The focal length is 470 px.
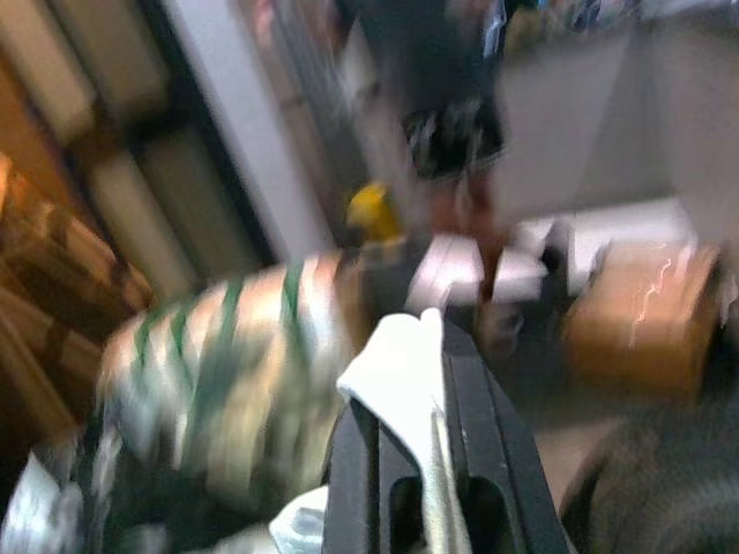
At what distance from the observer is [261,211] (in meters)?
0.98

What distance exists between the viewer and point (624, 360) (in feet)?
3.20

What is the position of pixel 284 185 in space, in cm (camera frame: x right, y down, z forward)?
(-19.4, -19.3, 105.1)

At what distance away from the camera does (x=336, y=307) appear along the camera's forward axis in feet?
1.27

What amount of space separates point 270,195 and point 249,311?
2.196ft

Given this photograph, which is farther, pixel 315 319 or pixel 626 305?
pixel 626 305

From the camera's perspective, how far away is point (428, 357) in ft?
0.28

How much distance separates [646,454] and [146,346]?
1.456 feet

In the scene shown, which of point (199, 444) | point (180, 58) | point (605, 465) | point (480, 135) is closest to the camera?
point (199, 444)

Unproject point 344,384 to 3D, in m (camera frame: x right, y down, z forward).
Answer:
(-0.005, 0.020, 0.082)

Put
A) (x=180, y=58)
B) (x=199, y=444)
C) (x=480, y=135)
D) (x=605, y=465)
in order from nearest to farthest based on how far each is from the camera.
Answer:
(x=199, y=444), (x=605, y=465), (x=180, y=58), (x=480, y=135)

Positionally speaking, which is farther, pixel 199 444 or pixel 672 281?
pixel 672 281

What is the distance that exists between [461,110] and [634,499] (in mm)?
888

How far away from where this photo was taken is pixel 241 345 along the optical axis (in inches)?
14.34

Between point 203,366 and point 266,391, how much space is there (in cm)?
7.0

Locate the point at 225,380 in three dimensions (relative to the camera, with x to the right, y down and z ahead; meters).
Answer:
(-0.111, 0.084, 0.356)

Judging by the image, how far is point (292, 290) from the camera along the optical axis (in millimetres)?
390

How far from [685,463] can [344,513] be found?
428 millimetres

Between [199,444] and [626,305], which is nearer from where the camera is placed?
[199,444]

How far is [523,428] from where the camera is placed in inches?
2.80

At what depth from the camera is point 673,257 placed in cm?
104.4

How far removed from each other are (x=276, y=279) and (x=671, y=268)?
38.16 inches

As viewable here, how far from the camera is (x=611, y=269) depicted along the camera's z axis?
3.632 ft
